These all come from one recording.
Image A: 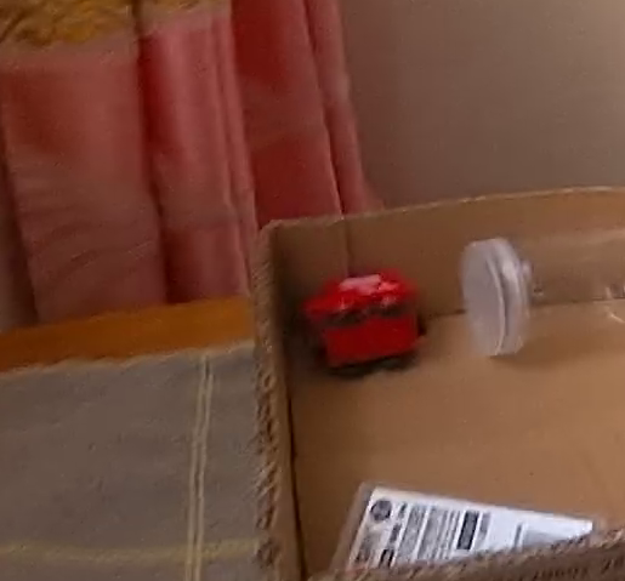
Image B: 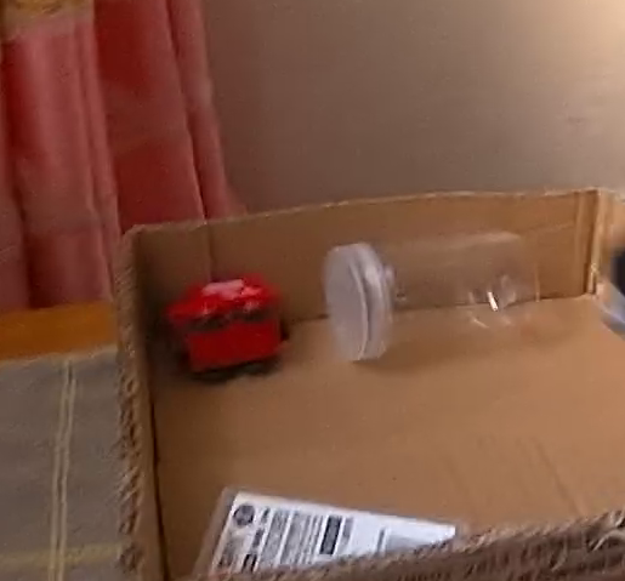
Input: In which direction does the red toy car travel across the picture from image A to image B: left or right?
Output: Left
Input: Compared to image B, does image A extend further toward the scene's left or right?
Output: Left
